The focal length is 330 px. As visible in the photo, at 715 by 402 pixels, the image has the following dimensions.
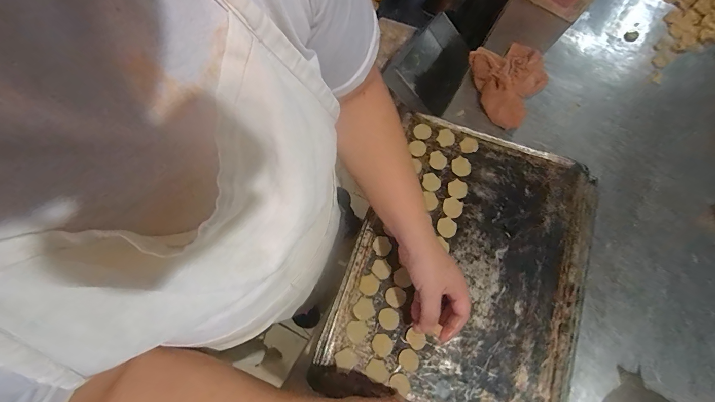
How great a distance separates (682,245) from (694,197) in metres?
0.10

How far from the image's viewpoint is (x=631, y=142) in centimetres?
61.3

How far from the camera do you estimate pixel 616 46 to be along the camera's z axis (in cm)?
69.1

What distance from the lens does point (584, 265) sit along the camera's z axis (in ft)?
1.72

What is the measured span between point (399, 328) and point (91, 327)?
38.5cm

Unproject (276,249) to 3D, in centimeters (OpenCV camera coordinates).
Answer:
(-5.6, 3.3, 22.3)

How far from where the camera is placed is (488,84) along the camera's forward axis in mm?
609

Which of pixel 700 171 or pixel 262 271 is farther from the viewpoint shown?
pixel 700 171

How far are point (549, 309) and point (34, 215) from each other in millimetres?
574

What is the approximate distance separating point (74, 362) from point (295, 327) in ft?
1.82

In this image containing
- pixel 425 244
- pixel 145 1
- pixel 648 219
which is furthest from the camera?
pixel 648 219

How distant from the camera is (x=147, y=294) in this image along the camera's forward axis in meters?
0.19

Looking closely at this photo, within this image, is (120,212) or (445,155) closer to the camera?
(120,212)

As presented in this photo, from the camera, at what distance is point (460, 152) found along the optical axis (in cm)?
56.6

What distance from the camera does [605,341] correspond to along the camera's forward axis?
513mm

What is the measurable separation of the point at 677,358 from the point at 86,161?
0.76 meters

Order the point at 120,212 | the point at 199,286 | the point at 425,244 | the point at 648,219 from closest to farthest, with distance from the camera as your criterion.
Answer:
the point at 120,212, the point at 199,286, the point at 425,244, the point at 648,219

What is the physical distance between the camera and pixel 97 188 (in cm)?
16.6

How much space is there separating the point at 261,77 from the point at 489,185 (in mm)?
468

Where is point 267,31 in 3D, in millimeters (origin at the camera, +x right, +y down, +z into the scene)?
(-48, -91, 174)

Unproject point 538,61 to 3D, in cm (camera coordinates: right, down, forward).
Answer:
(34.4, -26.6, 62.1)

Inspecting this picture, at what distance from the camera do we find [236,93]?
182 millimetres

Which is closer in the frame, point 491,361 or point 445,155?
point 491,361
